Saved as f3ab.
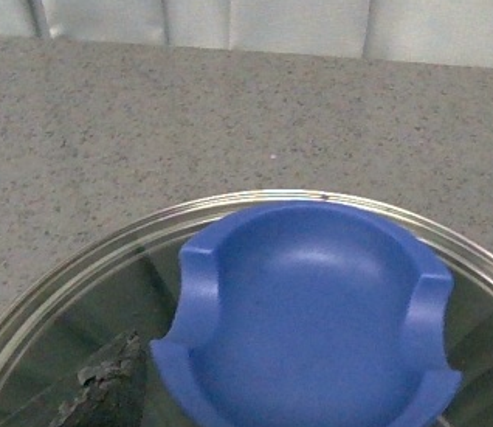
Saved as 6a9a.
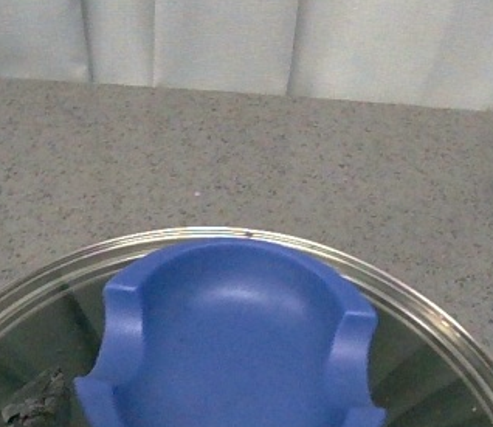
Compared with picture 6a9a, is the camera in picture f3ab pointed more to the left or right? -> Left.
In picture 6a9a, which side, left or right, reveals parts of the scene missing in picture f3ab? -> Right.
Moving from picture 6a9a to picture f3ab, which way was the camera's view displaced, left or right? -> Left.
